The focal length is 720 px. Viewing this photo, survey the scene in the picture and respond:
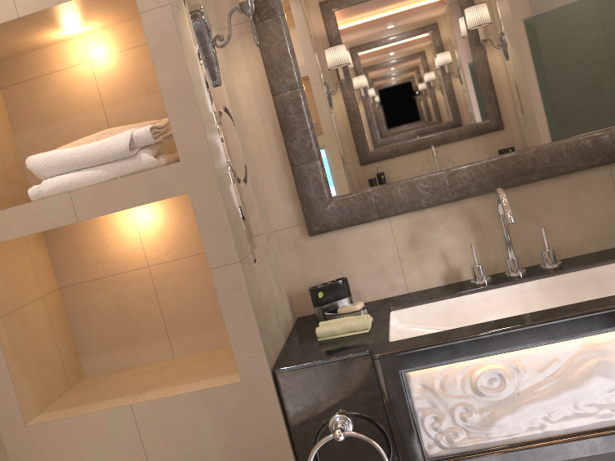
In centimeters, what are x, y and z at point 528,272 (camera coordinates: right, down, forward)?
(63, 12, 210)

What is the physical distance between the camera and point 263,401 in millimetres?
1810

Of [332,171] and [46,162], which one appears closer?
[46,162]

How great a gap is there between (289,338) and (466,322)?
1.65ft

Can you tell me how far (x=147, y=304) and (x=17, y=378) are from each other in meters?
0.44

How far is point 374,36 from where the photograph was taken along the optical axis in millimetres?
2111

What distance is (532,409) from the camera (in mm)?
1708

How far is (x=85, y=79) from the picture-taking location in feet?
6.98

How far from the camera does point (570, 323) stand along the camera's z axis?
1647 mm

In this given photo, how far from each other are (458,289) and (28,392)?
4.06 feet

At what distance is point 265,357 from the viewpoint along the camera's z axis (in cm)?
179

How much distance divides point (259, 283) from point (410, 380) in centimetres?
46

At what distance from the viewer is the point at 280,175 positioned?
7.29ft

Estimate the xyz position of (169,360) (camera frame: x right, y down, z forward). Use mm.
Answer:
(-422, 397, 2208)

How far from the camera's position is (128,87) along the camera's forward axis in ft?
6.94

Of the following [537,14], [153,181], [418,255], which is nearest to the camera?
[153,181]

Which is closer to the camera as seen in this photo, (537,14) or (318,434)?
(318,434)

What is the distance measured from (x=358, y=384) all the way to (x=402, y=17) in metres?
1.05

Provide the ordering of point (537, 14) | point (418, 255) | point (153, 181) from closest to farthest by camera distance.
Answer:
point (153, 181), point (537, 14), point (418, 255)

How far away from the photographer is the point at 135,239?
7.16 ft

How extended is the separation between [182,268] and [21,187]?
0.55m

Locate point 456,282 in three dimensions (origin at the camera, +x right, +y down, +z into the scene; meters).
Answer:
(0.45, 0.16, 2.20)

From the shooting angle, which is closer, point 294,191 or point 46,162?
point 46,162
